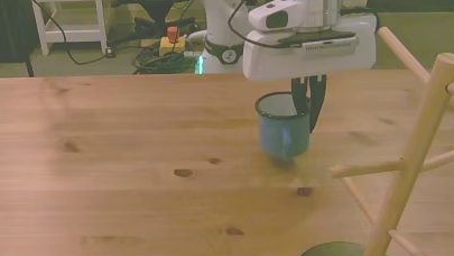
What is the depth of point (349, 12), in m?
0.654
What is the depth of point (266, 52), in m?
0.655
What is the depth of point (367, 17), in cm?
65.9
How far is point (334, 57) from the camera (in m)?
0.661
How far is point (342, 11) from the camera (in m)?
0.653
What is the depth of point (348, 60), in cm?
66.4
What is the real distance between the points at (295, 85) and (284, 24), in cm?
10.7
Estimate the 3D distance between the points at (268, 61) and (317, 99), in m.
0.106
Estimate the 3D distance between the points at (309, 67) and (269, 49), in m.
0.069
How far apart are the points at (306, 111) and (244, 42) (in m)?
0.148
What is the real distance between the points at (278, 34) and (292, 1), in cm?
4.8
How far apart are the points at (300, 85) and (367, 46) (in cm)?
11.0
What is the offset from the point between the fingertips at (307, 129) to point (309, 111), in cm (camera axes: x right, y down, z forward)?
-0.2, -2.9, -1.6
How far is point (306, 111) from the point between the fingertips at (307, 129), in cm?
3.8
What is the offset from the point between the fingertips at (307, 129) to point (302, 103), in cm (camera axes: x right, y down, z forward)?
-1.8, -4.2, -2.7
